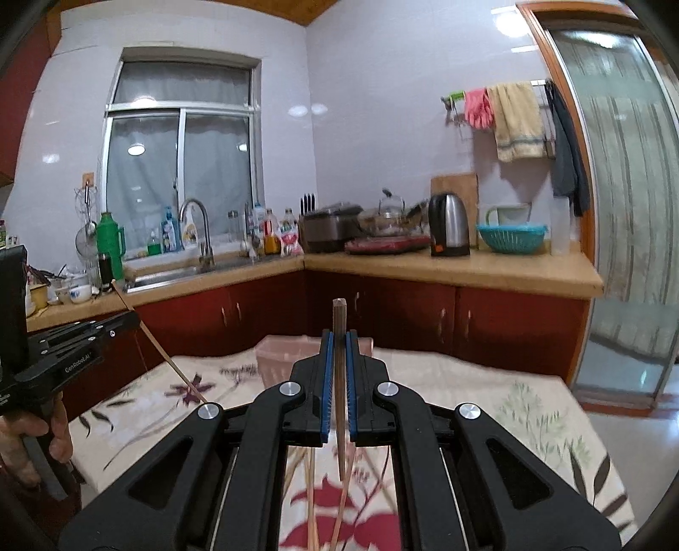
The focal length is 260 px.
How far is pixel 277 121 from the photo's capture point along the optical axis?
64.00 inches

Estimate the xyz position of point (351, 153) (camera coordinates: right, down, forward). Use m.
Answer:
(0.076, -0.786, 1.595)

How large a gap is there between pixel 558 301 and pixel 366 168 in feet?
4.41

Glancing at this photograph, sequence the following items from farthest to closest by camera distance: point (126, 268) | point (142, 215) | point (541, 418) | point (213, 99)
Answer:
point (213, 99) → point (142, 215) → point (126, 268) → point (541, 418)

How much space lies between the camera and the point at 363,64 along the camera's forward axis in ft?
4.39

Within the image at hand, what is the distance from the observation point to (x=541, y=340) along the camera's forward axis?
50.9cm

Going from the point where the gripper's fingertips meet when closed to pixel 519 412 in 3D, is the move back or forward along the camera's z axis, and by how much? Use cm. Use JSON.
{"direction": "forward", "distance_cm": 20.5}

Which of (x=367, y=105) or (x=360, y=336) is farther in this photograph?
(x=367, y=105)

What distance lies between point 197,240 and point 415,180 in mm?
1299

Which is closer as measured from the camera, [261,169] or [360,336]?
[360,336]

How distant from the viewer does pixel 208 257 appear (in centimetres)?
128.4

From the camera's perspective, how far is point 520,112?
2.405 feet

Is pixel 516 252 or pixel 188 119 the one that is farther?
pixel 188 119

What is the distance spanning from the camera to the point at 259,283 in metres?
1.05

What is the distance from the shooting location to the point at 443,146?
1141mm

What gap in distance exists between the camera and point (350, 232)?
1.28 m

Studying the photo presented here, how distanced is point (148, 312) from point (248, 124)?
1.55m

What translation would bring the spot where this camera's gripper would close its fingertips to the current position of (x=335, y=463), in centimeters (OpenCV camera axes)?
(-0.8, 24.4, 18.2)

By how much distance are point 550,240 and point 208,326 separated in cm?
135.5

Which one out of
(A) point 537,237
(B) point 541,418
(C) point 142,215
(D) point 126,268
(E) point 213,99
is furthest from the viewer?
(E) point 213,99

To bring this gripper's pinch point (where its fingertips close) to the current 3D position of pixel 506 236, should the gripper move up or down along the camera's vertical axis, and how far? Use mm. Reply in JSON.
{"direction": "up", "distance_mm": 164}

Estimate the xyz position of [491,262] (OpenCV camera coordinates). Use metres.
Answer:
(0.466, -0.033, 0.712)

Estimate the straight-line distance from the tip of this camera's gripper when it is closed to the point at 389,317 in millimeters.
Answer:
770

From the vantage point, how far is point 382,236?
1.10 metres

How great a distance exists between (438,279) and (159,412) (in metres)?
0.78

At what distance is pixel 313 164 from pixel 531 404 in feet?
6.38

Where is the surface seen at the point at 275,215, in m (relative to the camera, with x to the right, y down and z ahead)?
(-0.391, -0.351, 1.533)
